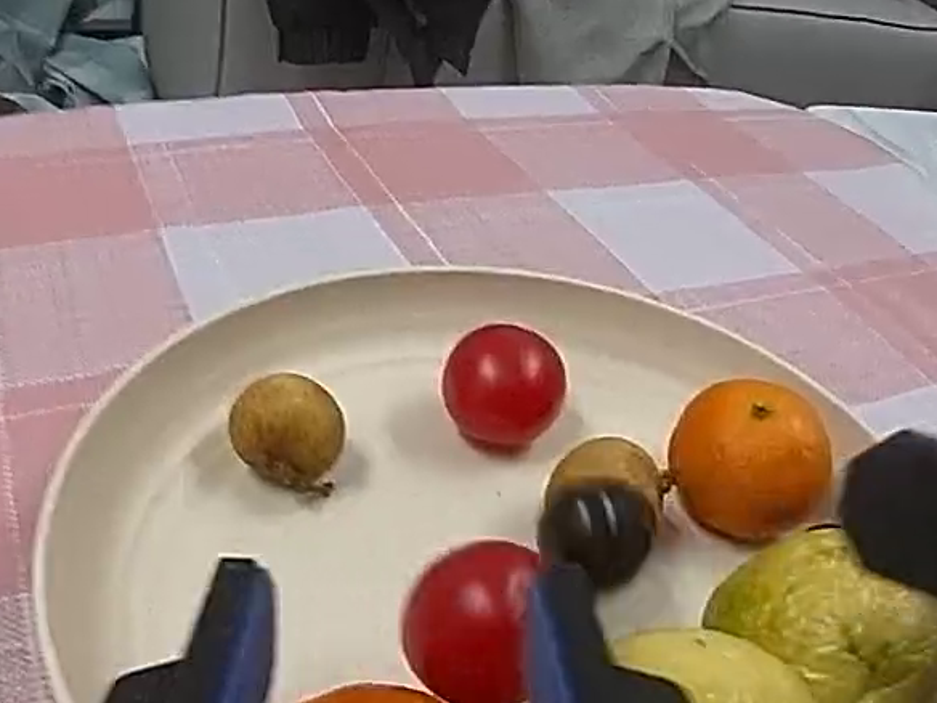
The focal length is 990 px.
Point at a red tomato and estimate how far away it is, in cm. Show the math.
Location: (499, 376)
Opposite edges: (474, 443), (530, 331)
Span in the image = sqrt((530 - 474)^2 + (443 - 331)^2) = 125 px
Real span: about 3.0 cm
Depth = focal length * real span / span in the image = 990 * 3.0 / 125 = 23.8 cm
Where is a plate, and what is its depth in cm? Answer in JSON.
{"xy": [151, 491], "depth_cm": 21.1}
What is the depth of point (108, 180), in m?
0.356
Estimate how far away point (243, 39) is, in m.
0.933
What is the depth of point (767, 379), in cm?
24.9
